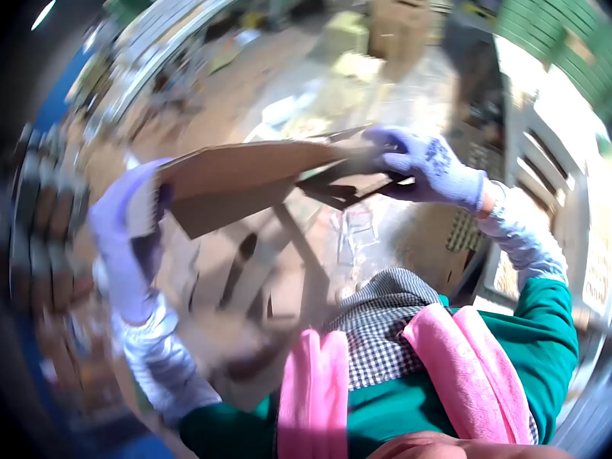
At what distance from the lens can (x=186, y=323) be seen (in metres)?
1.260

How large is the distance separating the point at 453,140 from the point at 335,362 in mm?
1746

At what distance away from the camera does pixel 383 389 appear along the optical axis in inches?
8.36

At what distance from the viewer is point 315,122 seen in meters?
1.367

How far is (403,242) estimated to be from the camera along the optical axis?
141.3 centimetres

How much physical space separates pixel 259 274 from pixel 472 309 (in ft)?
3.908

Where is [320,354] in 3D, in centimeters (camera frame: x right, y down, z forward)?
(1.7, 15.9, 26.9)

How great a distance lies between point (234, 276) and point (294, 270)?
0.377m

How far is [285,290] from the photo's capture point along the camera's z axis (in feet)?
4.603

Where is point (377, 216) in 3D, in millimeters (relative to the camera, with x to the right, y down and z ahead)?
(455, -81, 1452)

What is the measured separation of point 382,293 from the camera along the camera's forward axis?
69.3 cm

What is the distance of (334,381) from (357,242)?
4.083 feet

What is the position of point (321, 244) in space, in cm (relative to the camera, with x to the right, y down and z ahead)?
(9.7, 9.4, 147.7)

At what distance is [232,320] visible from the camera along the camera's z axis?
1.217m

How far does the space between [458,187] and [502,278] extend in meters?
0.525

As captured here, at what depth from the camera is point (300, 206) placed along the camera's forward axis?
0.981 metres

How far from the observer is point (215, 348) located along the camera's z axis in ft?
3.982
